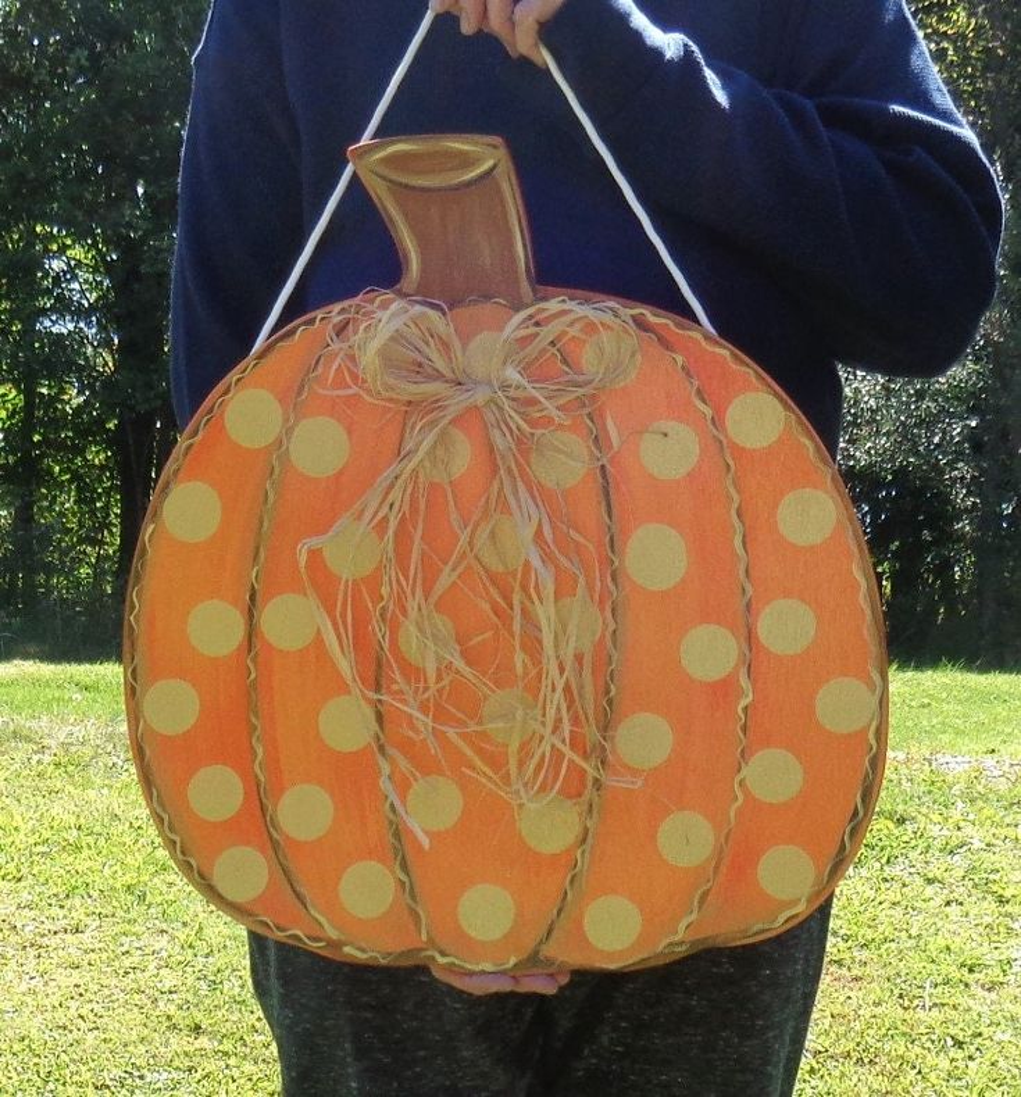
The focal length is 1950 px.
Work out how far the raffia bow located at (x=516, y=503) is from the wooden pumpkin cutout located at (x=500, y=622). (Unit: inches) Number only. 2.9
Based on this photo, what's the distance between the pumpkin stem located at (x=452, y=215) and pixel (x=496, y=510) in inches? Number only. 7.1
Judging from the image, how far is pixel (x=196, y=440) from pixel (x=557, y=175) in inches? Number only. 11.8
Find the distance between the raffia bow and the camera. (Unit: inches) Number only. 46.2
